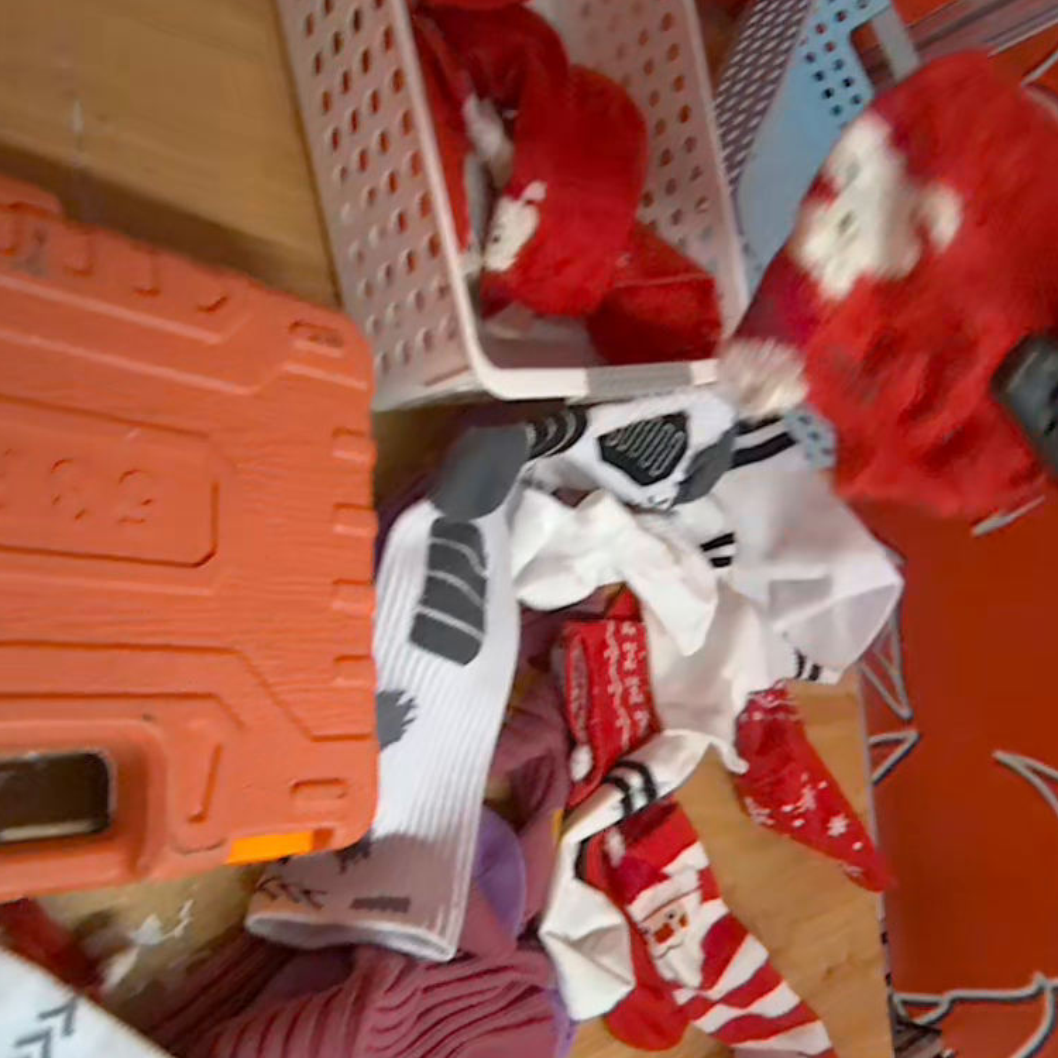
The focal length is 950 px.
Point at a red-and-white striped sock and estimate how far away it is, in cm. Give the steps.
Position in the image: (711, 983)
Opposite edges: (639, 1044), (769, 959)
Span in pixels = sqrt((769 - 639)^2 + (1044 - 959)^2) = 155 px
Real span ≈ 8.1 cm
Depth = focal length * real span / span in pixels = 950 * 8.1 / 155 = 49.6 cm
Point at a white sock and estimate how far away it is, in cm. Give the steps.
Position in the image: (382, 890)
Opposite edges: (349, 941), (455, 518)
Span in pixels = sqrt((455 - 349)^2 + (941 - 518)^2) = 436 px
Real span ≈ 16.3 cm
Depth = focal length * real span / span in pixels = 950 * 16.3 / 436 = 35.5 cm
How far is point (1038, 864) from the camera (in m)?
0.71
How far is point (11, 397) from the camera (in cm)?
27.1
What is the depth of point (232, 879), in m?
0.36
